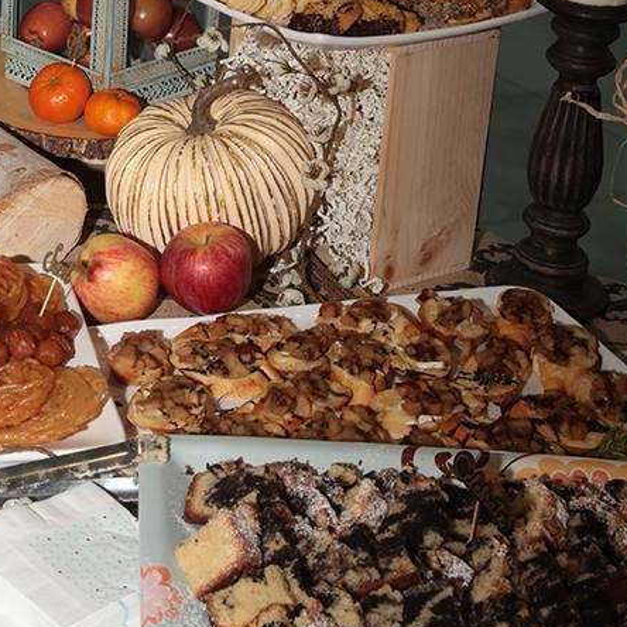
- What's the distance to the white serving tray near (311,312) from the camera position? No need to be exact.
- 1.8m
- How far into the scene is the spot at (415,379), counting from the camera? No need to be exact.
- 1.7m
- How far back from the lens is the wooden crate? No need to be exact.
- 1.9m
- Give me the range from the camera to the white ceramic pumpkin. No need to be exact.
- 1.9m
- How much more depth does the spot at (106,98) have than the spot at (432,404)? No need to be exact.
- 0.4m
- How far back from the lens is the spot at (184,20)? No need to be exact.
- 2.2m
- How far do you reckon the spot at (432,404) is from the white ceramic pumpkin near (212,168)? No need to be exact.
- 0.3m
